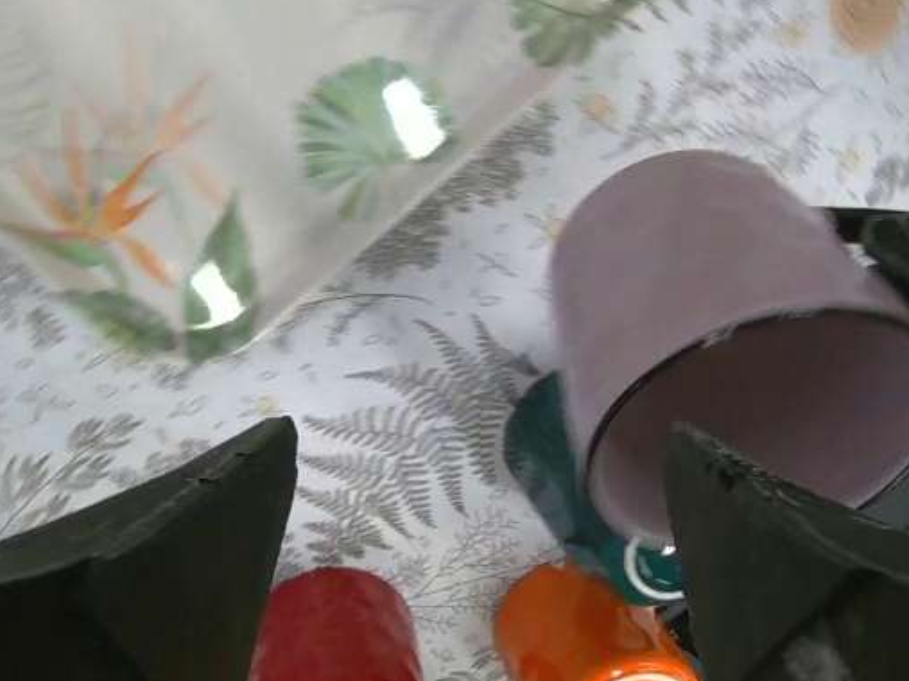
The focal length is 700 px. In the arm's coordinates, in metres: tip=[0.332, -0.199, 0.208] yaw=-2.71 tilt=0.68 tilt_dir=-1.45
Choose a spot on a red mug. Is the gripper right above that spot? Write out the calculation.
Red mug: at (334, 676)
Where the gripper would land: (378, 293)
Error right in the image ≈ -0.029 m
Error up in the image ≈ -0.151 m
Image right, in the arm's axes = (cos(yaw), sin(yaw)) = (cos(-2.71), sin(-2.71)) = (-0.908, -0.418)
Image up, in the arm's axes = (-sin(yaw), cos(yaw)) = (0.418, -0.908)
Move = error right * image right + error up * image up = -0.029 * (-0.908, -0.418) + (-0.151) * (0.418, -0.908) = (-0.037, 0.149) m
Target = tip + move = (0.332, -0.199) + (-0.037, 0.149) = (0.295, -0.050) m
Length of the move = sqrt((-0.037)^2 + 0.149^2) = 0.154 m
Lined up (within 0.02 m)? 0.154 >= 0.02, so no
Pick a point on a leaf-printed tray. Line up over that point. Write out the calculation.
Leaf-printed tray: at (190, 120)
Where the gripper would land: (378, 293)
Error right in the image ≈ -0.078 m
Error up in the image ≈ 0.077 m
Image right, in the arm's axes = (cos(yaw), sin(yaw)) = (cos(-2.71), sin(-2.71)) = (-0.908, -0.418)
Image up, in the arm's axes = (-sin(yaw), cos(yaw)) = (0.418, -0.908)
Move = error right * image right + error up * image up = -0.078 * (-0.908, -0.418) + 0.077 * (0.418, -0.908) = (0.103, -0.037) m
Target = tip + move = (0.332, -0.199) + (0.103, -0.037) = (0.435, -0.236) m
Length of the move = sqrt(0.103^2 + (-0.037)^2) = 0.109 m
Already lined up (within 0.02 m)? 0.109 >= 0.02, so no
